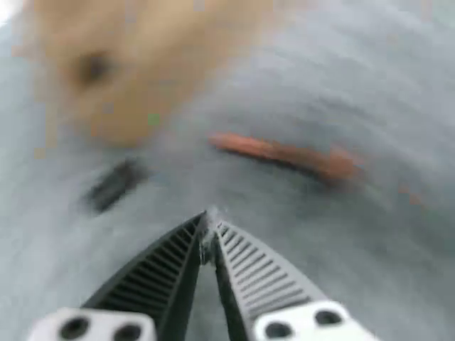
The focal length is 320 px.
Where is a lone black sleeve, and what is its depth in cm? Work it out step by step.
Pixel: (114, 186)
Edge pixels: (88, 206), (139, 164)
Size in the image = sqrt((139 - 88)^2 + (206 - 164)^2) = 66 px
Real size ≈ 4.6 cm
Distance from the camera = focal length * real size / size in the image = 320 * 4.6 / 66 = 22.3 cm
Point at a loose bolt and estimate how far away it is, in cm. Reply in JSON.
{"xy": [284, 153], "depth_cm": 16.6}
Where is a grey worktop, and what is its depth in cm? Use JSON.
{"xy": [399, 234], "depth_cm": 14.0}
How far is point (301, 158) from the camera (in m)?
0.16
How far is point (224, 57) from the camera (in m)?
0.21
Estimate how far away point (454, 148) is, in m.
0.14
